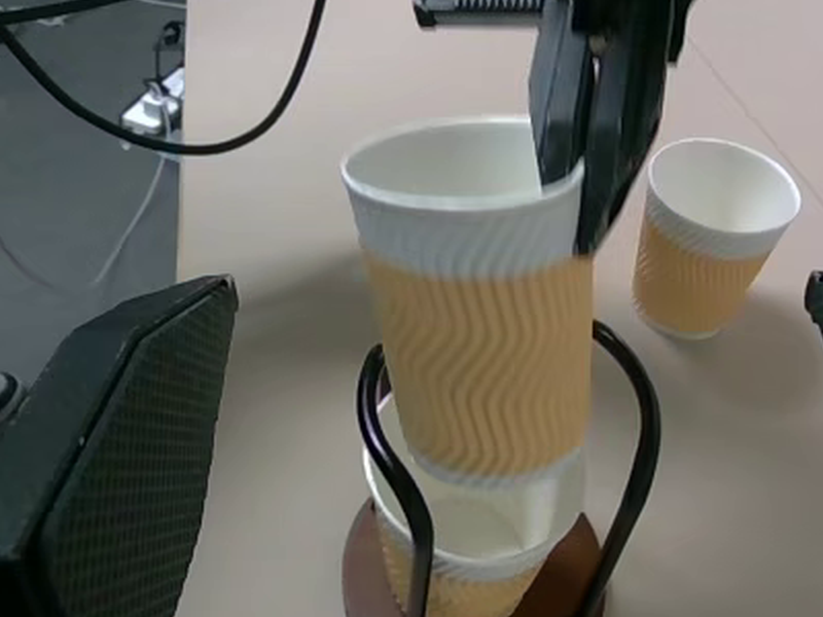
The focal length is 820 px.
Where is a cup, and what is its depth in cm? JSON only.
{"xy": [721, 200], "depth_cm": 41.3}
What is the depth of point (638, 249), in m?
0.420
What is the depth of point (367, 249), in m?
0.192
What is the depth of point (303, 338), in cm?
40.3
